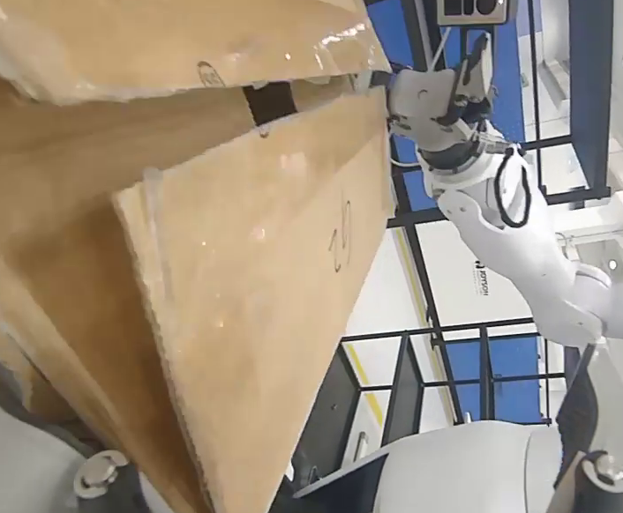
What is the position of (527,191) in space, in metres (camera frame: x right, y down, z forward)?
(0.213, -0.067, 0.407)

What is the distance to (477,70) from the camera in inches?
12.10

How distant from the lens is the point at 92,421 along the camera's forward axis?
3.69 inches

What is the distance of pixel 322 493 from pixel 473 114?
0.656 meters

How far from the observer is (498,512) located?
14.73 inches

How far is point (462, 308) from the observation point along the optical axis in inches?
133.08

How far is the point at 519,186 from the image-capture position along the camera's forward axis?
1.315ft

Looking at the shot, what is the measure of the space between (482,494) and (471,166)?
1.109 feet

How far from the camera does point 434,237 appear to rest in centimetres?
321.5

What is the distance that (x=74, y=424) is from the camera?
0.096 meters

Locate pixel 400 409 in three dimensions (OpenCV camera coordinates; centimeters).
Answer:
(32.6, 56.9, 150.1)

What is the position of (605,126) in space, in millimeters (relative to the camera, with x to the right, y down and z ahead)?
(578, -265, 797)

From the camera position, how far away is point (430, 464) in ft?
1.539

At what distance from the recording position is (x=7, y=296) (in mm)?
85
